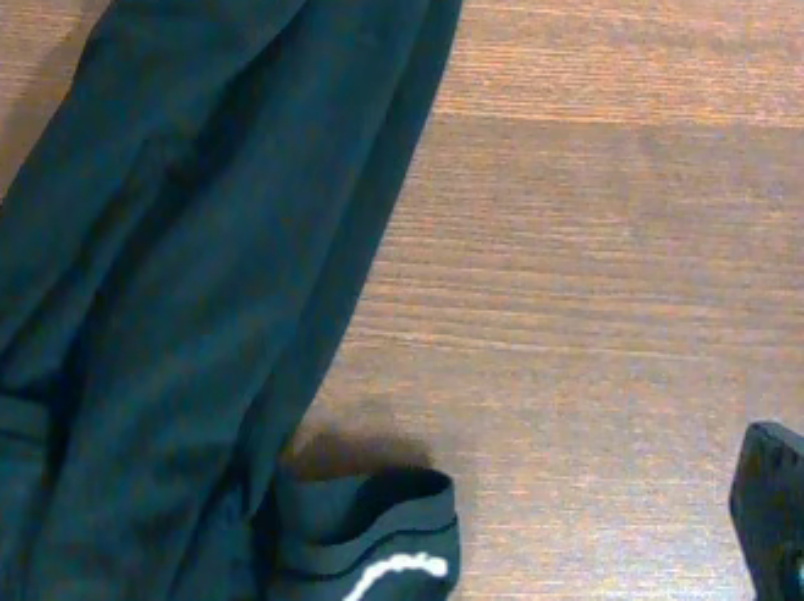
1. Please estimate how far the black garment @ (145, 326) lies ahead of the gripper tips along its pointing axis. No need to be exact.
0.20 m
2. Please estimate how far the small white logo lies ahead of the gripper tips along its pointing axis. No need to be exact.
0.15 m
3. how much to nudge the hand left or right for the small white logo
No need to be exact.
right by 0.02 m
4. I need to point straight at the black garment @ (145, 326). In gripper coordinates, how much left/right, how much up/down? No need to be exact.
left by 0.09 m and down by 0.12 m
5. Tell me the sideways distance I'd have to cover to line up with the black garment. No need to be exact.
left by 0.09 m
